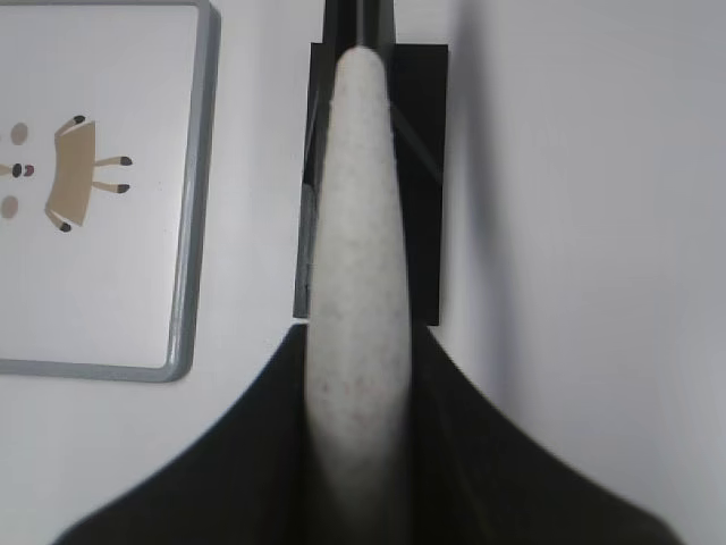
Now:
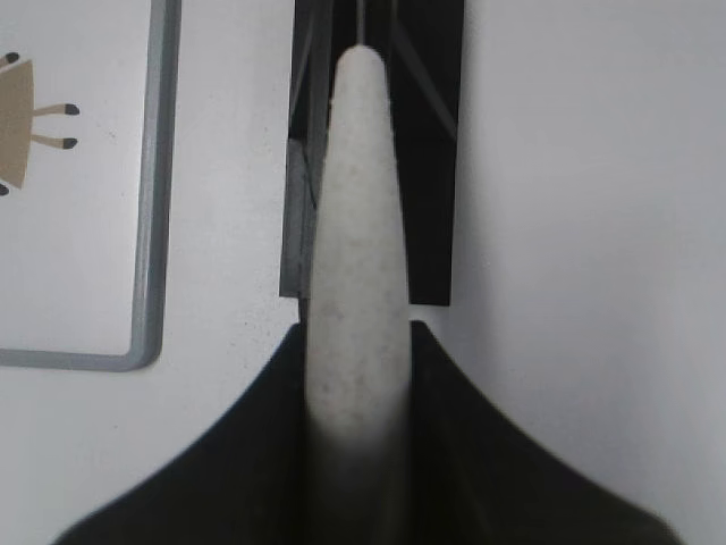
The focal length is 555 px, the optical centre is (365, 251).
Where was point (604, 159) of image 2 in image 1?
[571, 200]
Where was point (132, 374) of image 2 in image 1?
[166, 386]
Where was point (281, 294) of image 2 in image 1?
[295, 315]
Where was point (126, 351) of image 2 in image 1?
[162, 364]
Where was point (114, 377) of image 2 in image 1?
[150, 387]
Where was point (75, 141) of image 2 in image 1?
[128, 187]
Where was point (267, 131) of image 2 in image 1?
[286, 178]
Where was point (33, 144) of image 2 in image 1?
[93, 189]
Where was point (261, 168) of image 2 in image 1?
[281, 209]
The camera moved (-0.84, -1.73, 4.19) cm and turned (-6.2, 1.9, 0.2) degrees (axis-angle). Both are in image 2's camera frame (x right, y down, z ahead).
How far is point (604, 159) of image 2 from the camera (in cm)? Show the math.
In image 1: (571, 200)
Lens distortion: small
Without the rotation = (571, 200) rotated by (6.2, -1.9, -0.2) degrees = (553, 139)
Disparity in x = 553 - 604 = -51 px
Pixels from centre = 553 - 365 = 188 px
Depth = (focal length * move right - pixels from centre * move ahead) / disparity = (555 * (-0.84) - 188 * 4.19) / (-51) = (-466.2 - 787.72) / (-51) = -1253.92 / (-51) = 24.6 cm
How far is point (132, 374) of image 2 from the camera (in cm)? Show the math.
In image 1: (166, 386)
Lens distortion: small
Without the rotation = (166, 386) rotated by (6.2, -1.9, -0.2) degrees = (150, 326)
Disparity in y = 326 - 374 = -48 px
Pixels from centre = 326 - 251 = 75 px
Depth = (focal length * move down - pixels from centre * move ahead) / disparity = (555 * (-1.73) - 75 * 4.19) / (-48) = (-960.15 - 314.25) / (-48) = -1274.4 / (-48) = 26.6 cm
